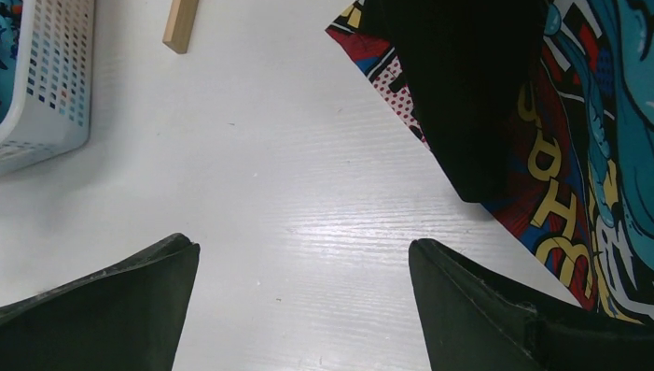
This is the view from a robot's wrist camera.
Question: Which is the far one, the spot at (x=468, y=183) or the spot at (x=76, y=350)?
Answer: the spot at (x=468, y=183)

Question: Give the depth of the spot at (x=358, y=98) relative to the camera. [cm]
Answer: 34.0 cm

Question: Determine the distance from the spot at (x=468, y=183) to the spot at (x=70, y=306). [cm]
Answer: 20.8 cm

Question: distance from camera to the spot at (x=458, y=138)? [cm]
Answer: 19.7 cm

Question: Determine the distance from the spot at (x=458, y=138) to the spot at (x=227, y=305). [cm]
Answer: 23.8 cm

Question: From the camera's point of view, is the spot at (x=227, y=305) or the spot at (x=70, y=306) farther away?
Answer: the spot at (x=227, y=305)

